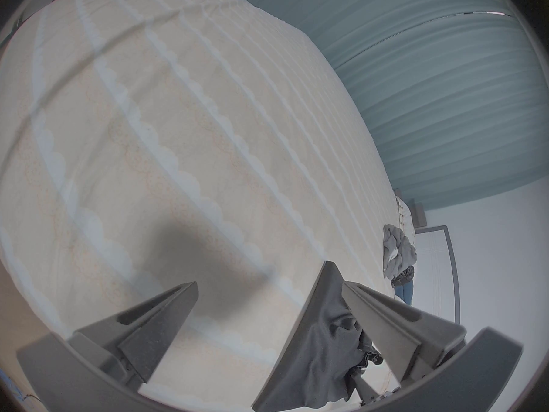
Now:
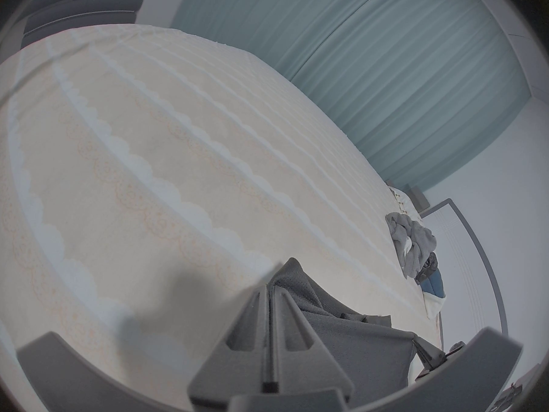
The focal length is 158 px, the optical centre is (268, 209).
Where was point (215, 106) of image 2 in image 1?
[299, 126]
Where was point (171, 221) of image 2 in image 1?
[290, 222]
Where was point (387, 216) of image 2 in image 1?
[385, 226]
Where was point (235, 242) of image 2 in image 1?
[311, 235]
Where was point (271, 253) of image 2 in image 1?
[323, 243]
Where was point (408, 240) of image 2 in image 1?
[395, 250]
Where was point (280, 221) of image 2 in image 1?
[328, 224]
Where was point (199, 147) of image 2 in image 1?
[296, 171]
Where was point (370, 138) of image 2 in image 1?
[393, 146]
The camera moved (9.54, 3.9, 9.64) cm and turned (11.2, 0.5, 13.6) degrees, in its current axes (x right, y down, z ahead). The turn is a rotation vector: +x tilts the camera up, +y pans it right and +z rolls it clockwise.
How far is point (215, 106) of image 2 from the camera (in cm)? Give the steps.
Same point in image 1: (299, 126)
Lens distortion: too large to triangulate
Depth ≈ 18.7 cm
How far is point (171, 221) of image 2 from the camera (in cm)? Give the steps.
Same point in image 1: (290, 222)
Lens distortion: too large to triangulate
Depth ≈ 9.2 cm
